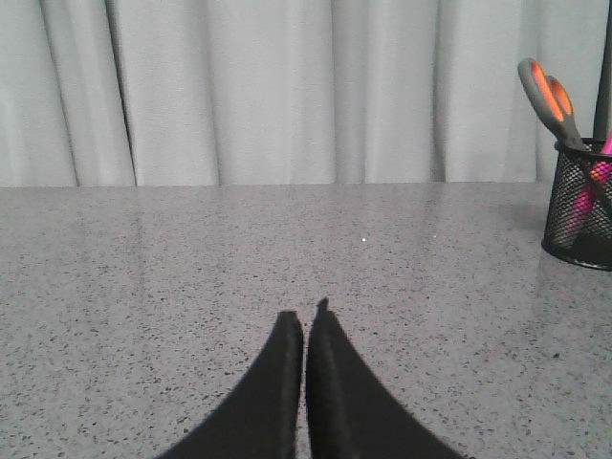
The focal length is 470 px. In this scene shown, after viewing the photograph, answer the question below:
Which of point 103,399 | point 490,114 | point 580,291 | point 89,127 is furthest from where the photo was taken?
point 490,114

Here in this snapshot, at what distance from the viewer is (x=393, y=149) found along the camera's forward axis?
63.6 centimetres

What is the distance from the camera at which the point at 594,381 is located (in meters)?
0.26

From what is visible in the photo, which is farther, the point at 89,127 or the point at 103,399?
the point at 89,127

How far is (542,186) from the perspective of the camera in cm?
63.5

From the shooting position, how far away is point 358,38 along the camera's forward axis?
1.965 ft

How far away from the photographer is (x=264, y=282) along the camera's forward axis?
1.202 feet

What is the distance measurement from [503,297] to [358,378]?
30.0 centimetres

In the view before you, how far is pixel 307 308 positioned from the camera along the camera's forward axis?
330mm

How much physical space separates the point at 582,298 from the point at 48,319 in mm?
375

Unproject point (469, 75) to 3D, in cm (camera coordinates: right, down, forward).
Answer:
(21.0, -17.5, 61.3)

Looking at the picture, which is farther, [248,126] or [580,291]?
[248,126]

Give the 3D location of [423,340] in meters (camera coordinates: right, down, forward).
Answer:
(0.073, 0.081, 0.296)

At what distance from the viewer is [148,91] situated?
1.868 ft

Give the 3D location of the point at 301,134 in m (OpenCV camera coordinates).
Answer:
(-0.006, -0.098, 0.604)

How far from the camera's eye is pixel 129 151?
603 millimetres

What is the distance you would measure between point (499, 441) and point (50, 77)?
0.58 meters

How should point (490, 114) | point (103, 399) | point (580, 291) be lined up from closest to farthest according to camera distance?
point (103, 399)
point (580, 291)
point (490, 114)

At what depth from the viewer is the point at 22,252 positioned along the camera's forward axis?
419 millimetres

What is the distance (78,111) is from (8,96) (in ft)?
0.25

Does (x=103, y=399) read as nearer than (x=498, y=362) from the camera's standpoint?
Yes

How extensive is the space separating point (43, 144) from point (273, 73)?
0.968 ft

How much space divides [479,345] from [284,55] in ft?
1.34
